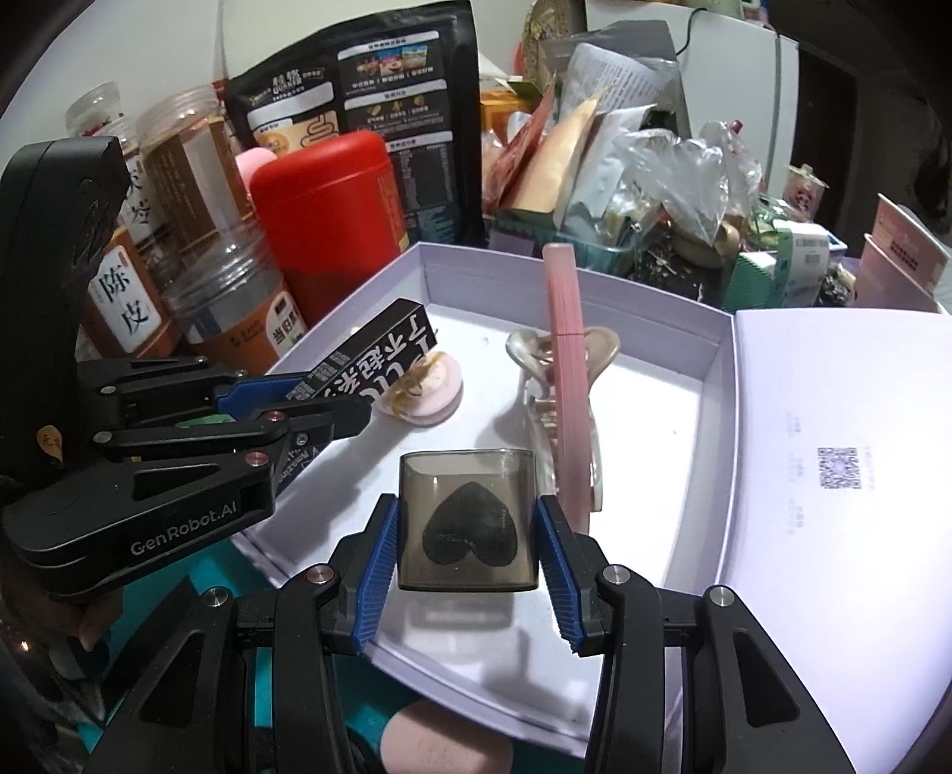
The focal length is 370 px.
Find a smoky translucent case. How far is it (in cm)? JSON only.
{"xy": [467, 518], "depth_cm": 10.1}
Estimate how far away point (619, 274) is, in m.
0.285
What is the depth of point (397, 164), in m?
0.254
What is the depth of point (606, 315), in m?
0.217
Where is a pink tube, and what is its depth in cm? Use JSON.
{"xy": [566, 370], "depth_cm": 14.4}
